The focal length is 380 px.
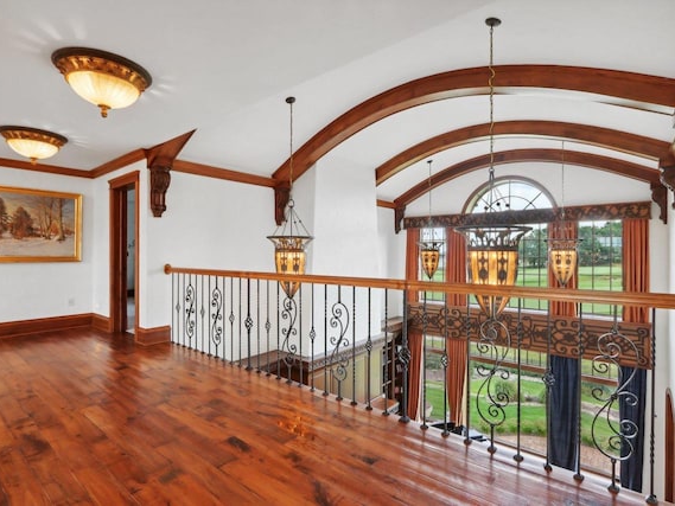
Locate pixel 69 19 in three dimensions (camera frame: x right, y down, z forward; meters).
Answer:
(-1.42, -1.24, 2.10)

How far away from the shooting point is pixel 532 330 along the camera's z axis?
7.03 metres

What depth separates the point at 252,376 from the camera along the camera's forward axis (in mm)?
3468

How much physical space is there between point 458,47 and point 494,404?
9.43 ft

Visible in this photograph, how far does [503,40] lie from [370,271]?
4.52 meters

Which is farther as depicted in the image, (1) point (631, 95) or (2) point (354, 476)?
(1) point (631, 95)

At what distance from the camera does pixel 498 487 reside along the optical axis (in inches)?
71.3

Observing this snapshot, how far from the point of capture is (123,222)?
5381 millimetres

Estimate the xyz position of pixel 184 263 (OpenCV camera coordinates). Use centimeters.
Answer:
(-195, 14, 500)

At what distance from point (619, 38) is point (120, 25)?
10.3 ft

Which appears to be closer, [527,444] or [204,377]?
[204,377]

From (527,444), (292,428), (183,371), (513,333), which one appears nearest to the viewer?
(292,428)

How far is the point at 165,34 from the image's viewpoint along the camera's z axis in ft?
7.33

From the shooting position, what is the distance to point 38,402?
290 cm

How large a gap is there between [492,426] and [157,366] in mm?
3104

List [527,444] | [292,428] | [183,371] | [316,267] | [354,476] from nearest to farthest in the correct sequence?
[354,476], [292,428], [183,371], [316,267], [527,444]

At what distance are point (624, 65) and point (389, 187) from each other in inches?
212

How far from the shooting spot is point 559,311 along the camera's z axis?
22.2ft

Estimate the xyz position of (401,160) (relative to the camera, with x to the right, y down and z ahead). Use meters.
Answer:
(1.10, -1.58, 6.49)

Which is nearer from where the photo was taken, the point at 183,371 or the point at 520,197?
the point at 183,371

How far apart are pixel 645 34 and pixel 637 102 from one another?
67 centimetres

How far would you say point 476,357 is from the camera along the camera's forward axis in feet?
26.8

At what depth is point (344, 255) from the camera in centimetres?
641
